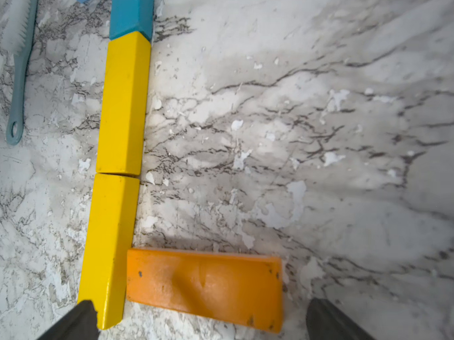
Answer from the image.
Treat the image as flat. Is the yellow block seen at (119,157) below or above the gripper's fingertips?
In the image, the yellow block seen at (119,157) is above the gripper's fingertips.
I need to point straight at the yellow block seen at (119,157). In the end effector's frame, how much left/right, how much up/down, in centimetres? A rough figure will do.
You'd move 5 centimetres left and 4 centimetres up.
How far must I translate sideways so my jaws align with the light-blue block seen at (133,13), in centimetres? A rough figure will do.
About 5 centimetres left, I think.
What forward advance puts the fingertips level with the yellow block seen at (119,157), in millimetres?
Roughly 77 millimetres ahead of the tips.
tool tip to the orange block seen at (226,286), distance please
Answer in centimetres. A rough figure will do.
It measures 2 centimetres.
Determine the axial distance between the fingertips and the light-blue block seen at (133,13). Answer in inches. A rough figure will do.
Something like 5 inches.
